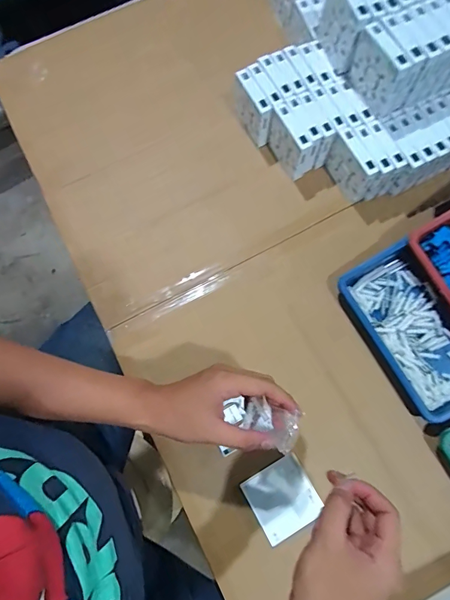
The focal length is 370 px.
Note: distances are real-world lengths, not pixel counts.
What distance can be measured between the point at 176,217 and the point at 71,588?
51.0cm

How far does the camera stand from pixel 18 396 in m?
0.37

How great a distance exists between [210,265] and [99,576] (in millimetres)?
417

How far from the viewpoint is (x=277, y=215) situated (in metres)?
0.63

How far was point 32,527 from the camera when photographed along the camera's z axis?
251 mm

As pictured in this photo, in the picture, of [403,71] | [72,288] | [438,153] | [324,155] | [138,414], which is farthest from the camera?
[72,288]

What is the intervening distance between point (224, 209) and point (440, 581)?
0.61 m

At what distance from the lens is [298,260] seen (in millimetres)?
603

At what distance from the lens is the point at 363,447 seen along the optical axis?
556 mm

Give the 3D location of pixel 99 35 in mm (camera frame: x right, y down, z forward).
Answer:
(-246, -518, 732)

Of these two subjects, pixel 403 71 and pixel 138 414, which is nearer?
pixel 138 414

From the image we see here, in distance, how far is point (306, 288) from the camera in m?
0.60

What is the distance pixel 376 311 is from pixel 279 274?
15.8cm

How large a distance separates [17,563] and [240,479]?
1.107 feet

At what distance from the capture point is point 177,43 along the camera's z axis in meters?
0.78

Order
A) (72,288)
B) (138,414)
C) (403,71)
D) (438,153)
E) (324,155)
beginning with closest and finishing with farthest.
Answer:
(138,414) < (403,71) < (438,153) < (324,155) < (72,288)

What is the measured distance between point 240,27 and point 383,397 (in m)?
0.76

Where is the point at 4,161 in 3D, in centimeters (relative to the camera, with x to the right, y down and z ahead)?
(-87.6, -54.8, 148.3)

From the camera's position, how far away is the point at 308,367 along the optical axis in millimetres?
609

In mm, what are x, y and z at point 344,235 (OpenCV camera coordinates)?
(194, -104, 605)

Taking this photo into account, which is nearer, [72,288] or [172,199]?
[172,199]

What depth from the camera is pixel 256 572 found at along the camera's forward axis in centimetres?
48.4

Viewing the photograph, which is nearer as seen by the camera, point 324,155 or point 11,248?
point 324,155
